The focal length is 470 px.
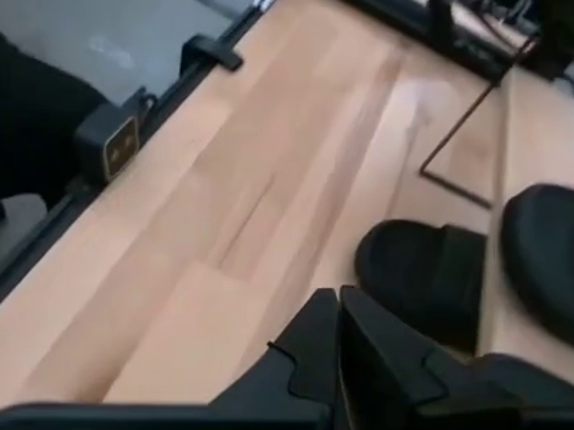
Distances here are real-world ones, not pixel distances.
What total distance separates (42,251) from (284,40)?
356mm

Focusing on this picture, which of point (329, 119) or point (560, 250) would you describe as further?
point (329, 119)

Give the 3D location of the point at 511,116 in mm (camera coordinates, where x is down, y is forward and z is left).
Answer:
(-69, 327, -159)

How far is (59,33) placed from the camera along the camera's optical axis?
147.9 cm

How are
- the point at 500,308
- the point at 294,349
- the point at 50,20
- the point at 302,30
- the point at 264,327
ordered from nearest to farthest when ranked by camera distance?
the point at 294,349 → the point at 500,308 → the point at 264,327 → the point at 302,30 → the point at 50,20

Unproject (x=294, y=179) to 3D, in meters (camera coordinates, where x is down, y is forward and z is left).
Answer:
(-0.033, 0.436, -0.008)

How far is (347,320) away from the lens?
87mm

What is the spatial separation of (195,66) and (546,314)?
1.288 ft

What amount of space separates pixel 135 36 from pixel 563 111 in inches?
59.31

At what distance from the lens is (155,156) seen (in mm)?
401

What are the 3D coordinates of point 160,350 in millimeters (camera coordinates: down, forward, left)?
(94, 318, 87)

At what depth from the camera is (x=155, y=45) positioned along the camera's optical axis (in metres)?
1.580

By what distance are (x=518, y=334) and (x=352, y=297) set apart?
0.153 m

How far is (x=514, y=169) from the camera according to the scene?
29.1 centimetres

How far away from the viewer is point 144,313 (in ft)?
1.075

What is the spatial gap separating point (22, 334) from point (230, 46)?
34.7 cm

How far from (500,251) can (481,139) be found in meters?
0.359

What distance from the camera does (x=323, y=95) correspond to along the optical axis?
51.3cm

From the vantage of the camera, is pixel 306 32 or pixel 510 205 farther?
pixel 306 32

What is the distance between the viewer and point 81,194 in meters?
0.360

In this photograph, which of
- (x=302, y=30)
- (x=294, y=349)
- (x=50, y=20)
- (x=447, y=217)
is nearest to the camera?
(x=294, y=349)

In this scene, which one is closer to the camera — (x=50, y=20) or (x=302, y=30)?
(x=302, y=30)

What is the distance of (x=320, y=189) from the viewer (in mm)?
439
